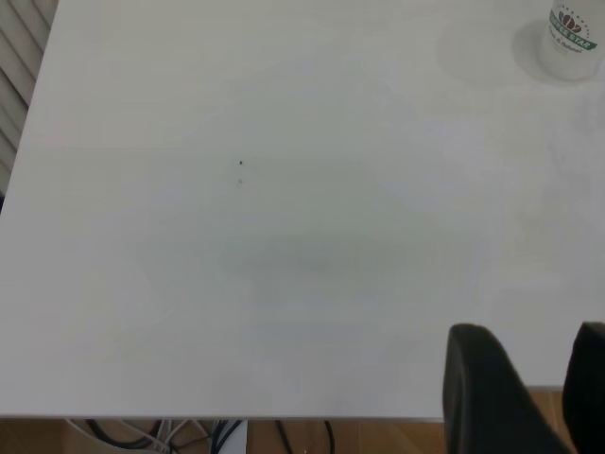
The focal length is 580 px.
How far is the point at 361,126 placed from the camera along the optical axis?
57.6cm

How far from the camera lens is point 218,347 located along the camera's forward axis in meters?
0.487

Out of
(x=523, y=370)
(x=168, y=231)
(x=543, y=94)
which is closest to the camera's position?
(x=523, y=370)

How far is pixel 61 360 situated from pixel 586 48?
544mm

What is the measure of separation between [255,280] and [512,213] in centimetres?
24.1

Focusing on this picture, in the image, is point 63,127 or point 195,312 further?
point 63,127

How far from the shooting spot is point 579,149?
1.826ft

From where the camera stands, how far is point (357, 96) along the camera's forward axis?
593mm

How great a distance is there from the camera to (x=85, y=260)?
1.720ft

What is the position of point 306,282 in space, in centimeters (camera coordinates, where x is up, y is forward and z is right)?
(-4.3, 50.9, -0.2)

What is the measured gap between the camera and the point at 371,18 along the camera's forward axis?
0.635m

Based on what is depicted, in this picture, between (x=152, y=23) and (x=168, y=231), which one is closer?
(x=168, y=231)

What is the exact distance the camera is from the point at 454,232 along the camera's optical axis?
52.4 cm

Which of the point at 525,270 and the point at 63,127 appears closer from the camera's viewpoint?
the point at 525,270

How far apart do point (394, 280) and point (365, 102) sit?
0.193 metres

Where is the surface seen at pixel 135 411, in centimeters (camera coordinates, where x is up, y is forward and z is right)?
(-14.3, 46.7, -13.9)

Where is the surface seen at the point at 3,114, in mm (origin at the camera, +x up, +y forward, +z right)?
(145, 711, -371)

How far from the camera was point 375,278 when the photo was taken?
50.8cm

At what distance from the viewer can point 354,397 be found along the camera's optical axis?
1.528 ft

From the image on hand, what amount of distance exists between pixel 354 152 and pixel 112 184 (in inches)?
9.27

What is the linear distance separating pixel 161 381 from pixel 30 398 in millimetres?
106

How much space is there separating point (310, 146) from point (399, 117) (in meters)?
0.094

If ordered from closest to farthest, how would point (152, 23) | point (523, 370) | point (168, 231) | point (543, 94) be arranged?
point (523, 370)
point (168, 231)
point (543, 94)
point (152, 23)
